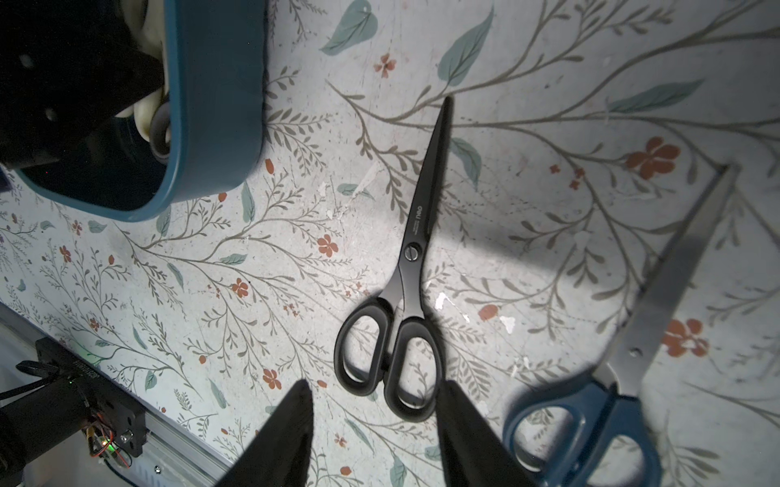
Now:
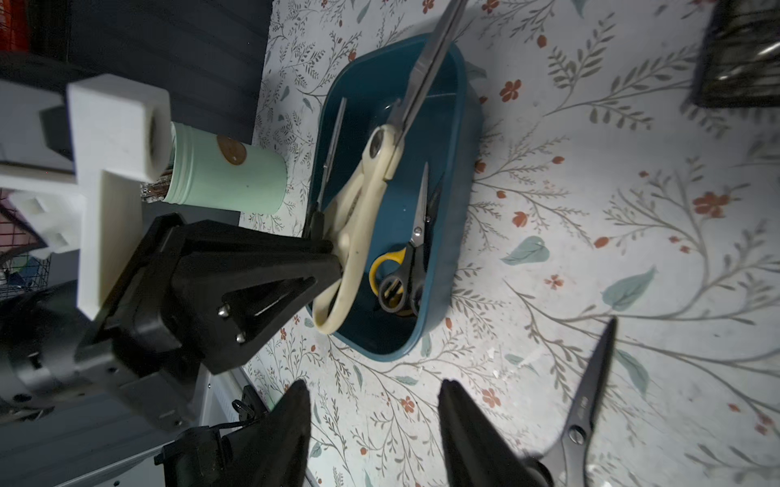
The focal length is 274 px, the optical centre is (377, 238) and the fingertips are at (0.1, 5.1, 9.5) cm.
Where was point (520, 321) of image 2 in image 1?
[351, 135]
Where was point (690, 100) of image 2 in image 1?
out of view
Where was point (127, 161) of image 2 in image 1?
out of view
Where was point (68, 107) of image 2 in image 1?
out of view
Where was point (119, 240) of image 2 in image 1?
out of view
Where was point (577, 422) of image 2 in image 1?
[413, 239]
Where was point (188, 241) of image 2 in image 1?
out of view
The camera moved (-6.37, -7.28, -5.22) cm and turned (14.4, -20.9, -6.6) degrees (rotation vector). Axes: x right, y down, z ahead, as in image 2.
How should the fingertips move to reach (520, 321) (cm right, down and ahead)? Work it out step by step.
Match in image 1: (351, 135)
Lens distortion: small, but non-square pixels can throw off triangulation
Depth by eye: about 21.2 cm
Right of the camera: about 11.1 cm
Down from the camera: about 6.0 cm
From the fingertips = (right, down, depth) - fingertips = (11.1, 6.0, 21.2) - (0.1, 5.1, 9.5) = (11.0, 0.9, 11.7) cm
Between the fingers? no
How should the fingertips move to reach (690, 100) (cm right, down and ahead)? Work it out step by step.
Match in image 1: out of view, so can't triangulate
Depth by eye: about 16.0 cm
Right of the camera: about 18.4 cm
Down from the camera: about -7.5 cm
From the fingertips = (right, down, depth) - fingertips = (18.4, -7.5, 16.0) - (0.1, 5.1, 9.5) = (18.3, -12.6, 6.5) cm
Between the fingers? no
